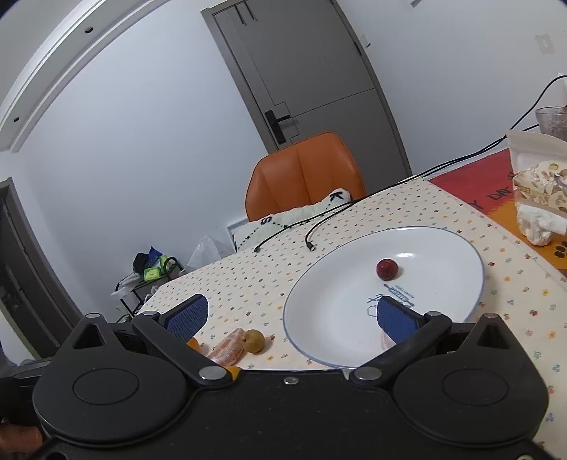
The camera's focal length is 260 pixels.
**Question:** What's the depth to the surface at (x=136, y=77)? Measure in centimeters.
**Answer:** approx. 145.1 centimeters

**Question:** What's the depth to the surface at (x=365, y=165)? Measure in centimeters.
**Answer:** approx. 171.9 centimeters

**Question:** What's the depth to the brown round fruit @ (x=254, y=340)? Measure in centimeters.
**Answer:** approx. 27.5 centimeters

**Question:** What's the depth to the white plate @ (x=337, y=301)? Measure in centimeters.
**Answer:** approx. 29.6 centimeters

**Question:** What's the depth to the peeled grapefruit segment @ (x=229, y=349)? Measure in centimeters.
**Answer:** approx. 27.6 centimeters

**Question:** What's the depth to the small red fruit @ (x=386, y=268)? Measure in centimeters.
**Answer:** approx. 28.4 centimeters

